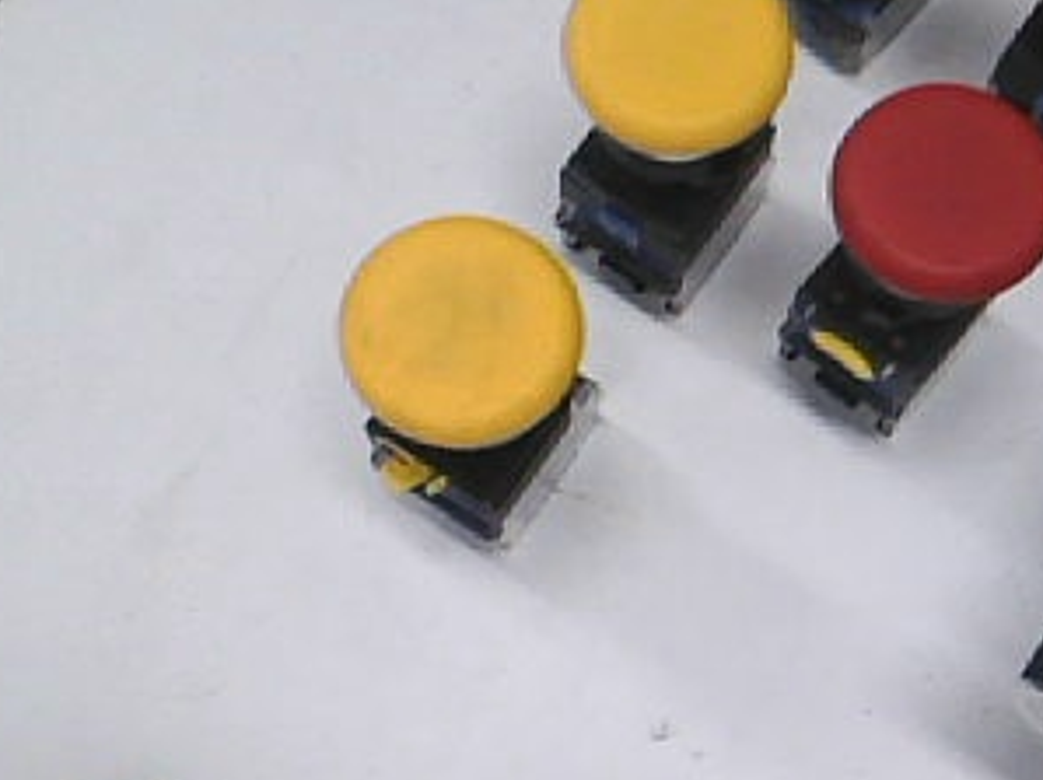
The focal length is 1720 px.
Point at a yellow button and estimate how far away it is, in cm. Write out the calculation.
Location: (463, 313)
Edge pixels: (344, 334), (582, 334)
Size in pixels = 582 - 344 = 238 px
Physical size ≈ 3.7 cm
Depth = focal length * physical size / size in pixels = 1720 * 3.7 / 238 = 26.7 cm
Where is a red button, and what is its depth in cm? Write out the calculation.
Location: (946, 180)
Edge pixels: (866, 113), (1027, 274)
Size in pixels = sqrt((1027 - 866)^2 + (274 - 113)^2) = 228 px
Physical size ≈ 3.8 cm
Depth = focal length * physical size / size in pixels = 1720 * 3.8 / 228 = 28.7 cm
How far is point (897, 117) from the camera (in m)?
0.29
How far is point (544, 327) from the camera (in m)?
0.27
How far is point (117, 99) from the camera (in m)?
0.36
